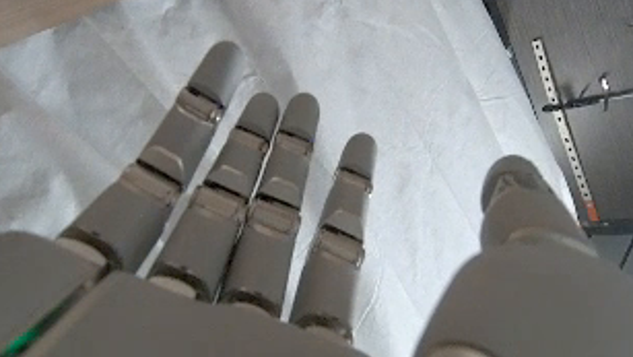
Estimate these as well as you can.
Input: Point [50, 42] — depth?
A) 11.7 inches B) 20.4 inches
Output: B
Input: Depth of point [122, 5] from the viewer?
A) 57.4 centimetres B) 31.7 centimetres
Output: A
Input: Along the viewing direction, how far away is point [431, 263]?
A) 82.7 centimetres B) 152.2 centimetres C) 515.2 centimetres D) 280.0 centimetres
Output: A
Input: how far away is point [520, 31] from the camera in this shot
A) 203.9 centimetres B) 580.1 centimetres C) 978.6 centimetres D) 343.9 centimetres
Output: A
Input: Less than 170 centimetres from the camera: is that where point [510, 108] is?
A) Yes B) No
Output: A
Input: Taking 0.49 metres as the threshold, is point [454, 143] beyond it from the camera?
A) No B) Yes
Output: B
